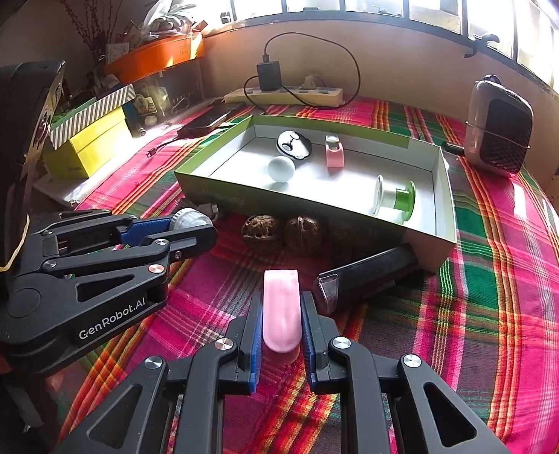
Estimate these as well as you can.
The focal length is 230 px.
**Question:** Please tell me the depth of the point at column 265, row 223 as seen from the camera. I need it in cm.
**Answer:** approx. 15.6 centimeters

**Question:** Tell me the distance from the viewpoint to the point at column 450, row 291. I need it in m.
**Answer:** approx. 0.127 meters

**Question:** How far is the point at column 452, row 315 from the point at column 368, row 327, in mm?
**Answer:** approx. 65 millimeters

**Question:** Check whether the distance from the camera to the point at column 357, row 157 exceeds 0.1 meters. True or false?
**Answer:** true

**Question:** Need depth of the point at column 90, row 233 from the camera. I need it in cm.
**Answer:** approx. 10.9 centimeters

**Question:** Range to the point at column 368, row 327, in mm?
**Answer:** approx. 124 millimeters

